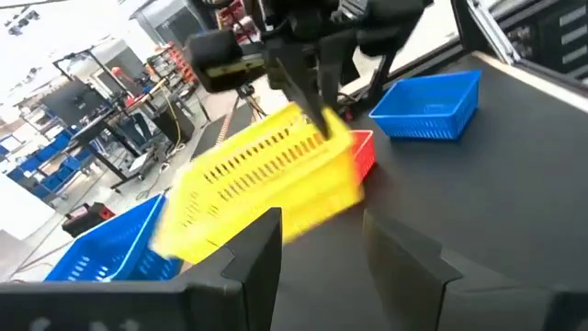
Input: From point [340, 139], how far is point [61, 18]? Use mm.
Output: roughly 5350 millimetres
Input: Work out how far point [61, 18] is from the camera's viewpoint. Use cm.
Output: roughly 398.2 centimetres
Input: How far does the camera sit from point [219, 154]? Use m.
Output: roughly 0.292 metres
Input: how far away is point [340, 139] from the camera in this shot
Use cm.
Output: roughly 20.0 centimetres
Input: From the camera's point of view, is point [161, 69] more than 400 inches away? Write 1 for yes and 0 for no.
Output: 0
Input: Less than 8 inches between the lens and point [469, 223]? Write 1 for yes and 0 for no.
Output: 0
